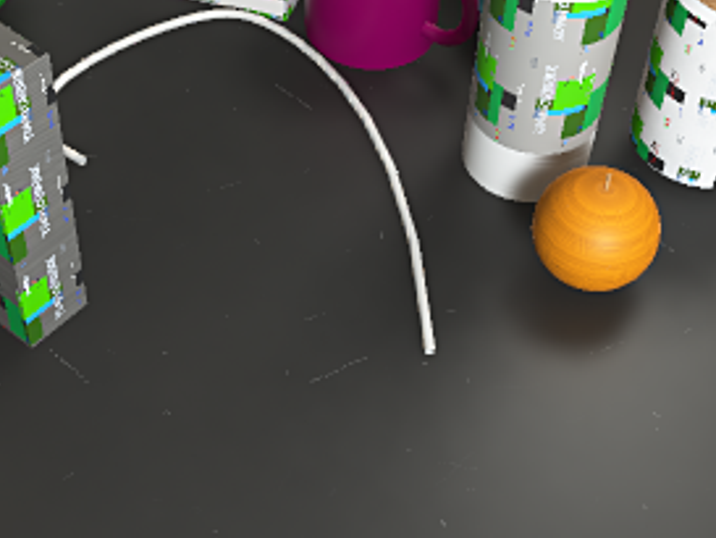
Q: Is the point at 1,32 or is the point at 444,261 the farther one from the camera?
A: The point at 444,261.
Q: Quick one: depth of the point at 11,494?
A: 67.5 cm.
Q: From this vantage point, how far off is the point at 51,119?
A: 64.0 cm.
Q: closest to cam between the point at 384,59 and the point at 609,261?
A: The point at 609,261.
